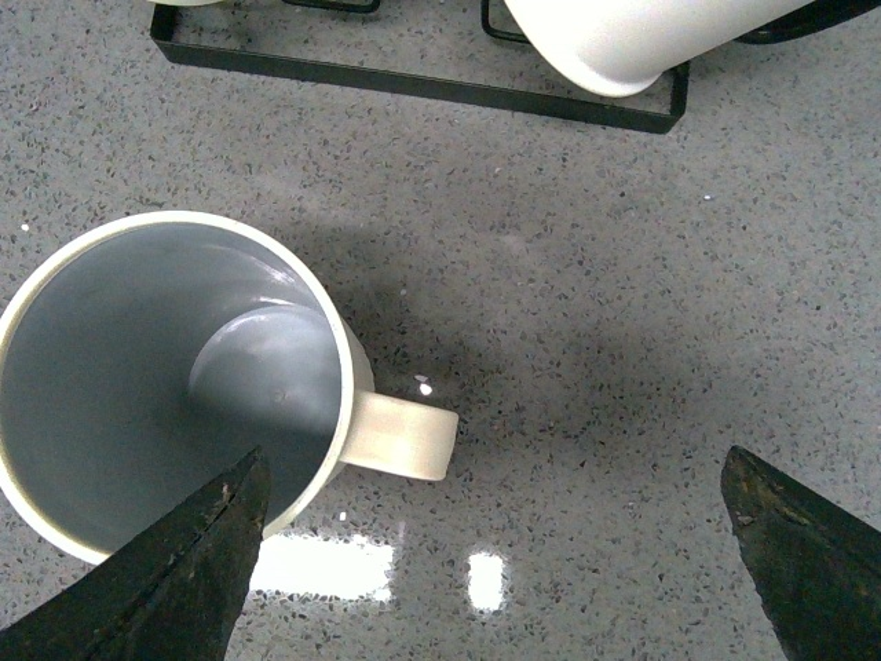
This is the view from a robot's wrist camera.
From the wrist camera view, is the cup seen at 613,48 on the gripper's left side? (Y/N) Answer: N.
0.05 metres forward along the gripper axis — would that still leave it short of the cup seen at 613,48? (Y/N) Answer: Y.
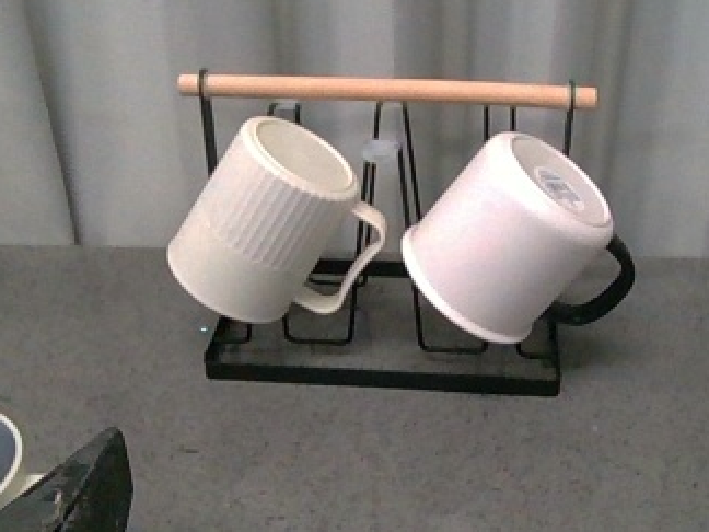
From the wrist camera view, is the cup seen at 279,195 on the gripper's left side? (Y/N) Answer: Y.
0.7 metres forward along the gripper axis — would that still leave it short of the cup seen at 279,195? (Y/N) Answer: N.
